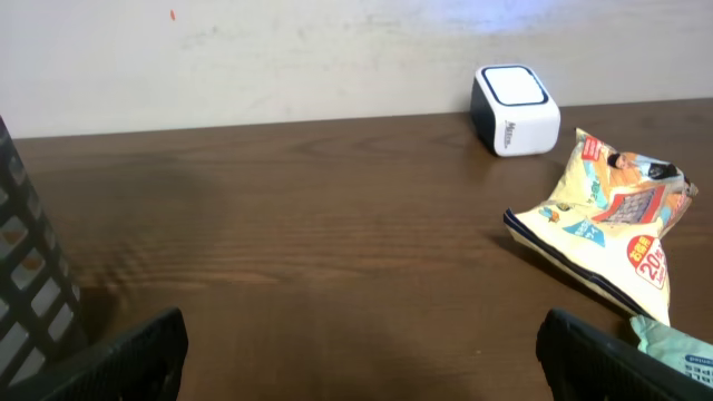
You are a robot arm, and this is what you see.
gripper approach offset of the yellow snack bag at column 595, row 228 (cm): 19.7
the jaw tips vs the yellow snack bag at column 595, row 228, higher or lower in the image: lower
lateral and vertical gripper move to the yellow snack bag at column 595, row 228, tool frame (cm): right 20.4, down 8.5
